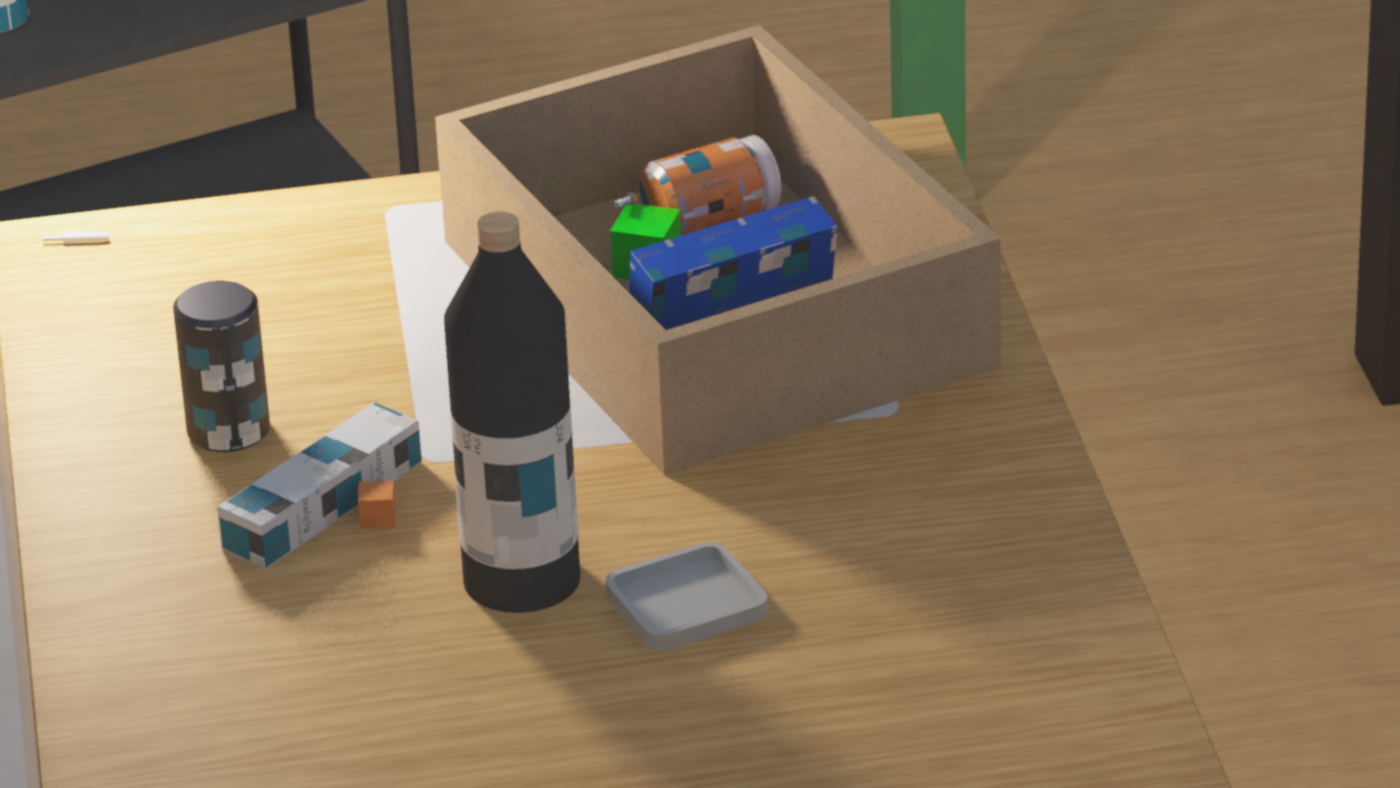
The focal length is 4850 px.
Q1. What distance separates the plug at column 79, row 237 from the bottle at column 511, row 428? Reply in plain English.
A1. From the plug at column 79, row 237 to the bottle at column 511, row 428 it is 0.69 meters.

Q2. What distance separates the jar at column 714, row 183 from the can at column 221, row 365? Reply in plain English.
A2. From the jar at column 714, row 183 to the can at column 221, row 365 it is 0.48 meters.

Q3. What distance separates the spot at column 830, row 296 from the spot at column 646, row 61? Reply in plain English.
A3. From the spot at column 830, row 296 to the spot at column 646, row 61 it is 0.40 meters.

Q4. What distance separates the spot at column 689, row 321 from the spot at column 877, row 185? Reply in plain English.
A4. From the spot at column 689, row 321 to the spot at column 877, row 185 it is 0.21 meters.

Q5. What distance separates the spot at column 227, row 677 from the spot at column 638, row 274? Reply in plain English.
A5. From the spot at column 227, row 677 to the spot at column 638, row 274 it is 0.51 meters.

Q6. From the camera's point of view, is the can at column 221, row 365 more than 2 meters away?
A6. yep

